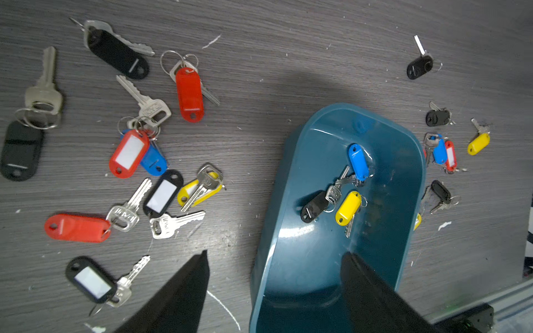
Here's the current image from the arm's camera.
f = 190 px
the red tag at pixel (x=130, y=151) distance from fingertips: 15.9 centimeters
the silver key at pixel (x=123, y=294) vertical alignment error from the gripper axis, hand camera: down by 10.7 centimeters
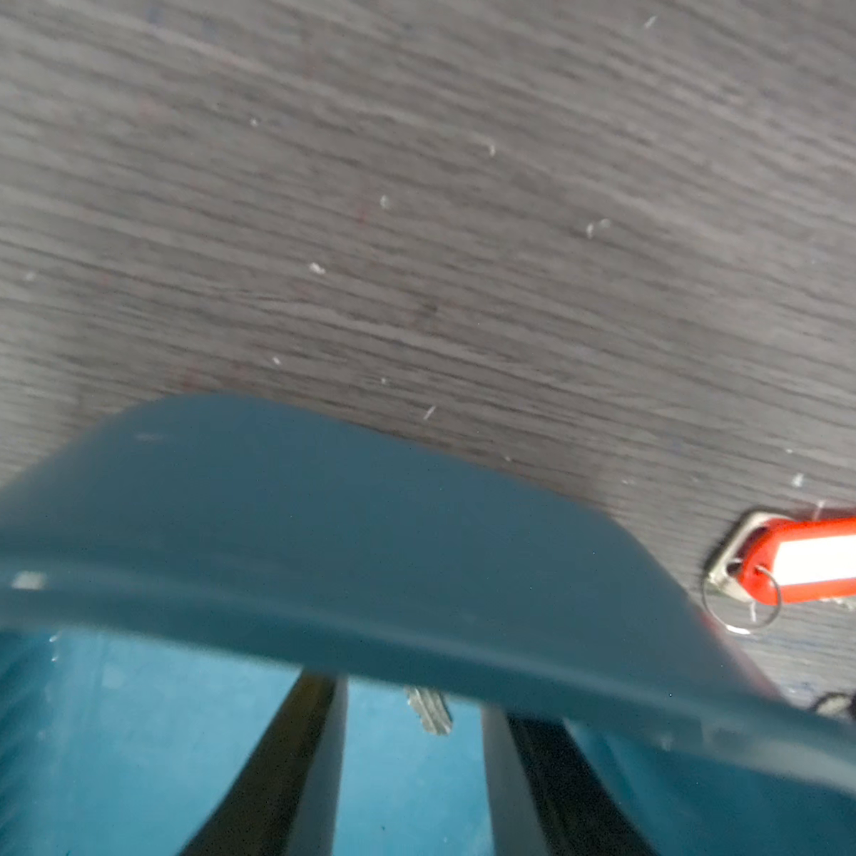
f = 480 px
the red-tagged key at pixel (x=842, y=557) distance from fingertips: 11.8 centimeters
